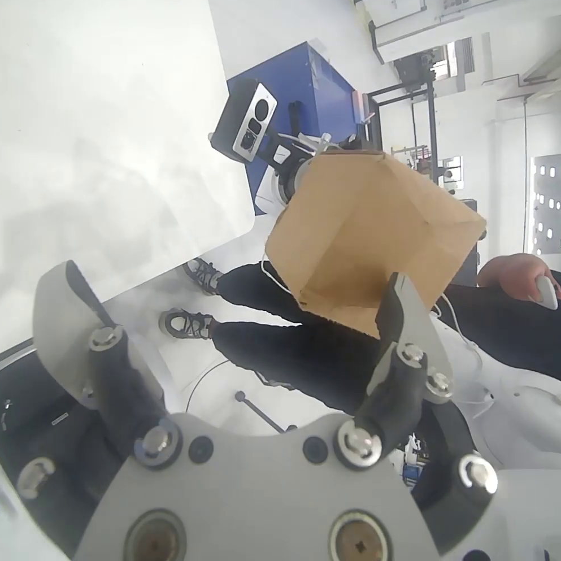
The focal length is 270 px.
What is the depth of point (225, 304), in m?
1.590
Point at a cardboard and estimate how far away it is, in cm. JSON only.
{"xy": [361, 218], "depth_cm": 12.5}
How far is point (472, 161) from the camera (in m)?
5.778
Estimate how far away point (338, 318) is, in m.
0.141
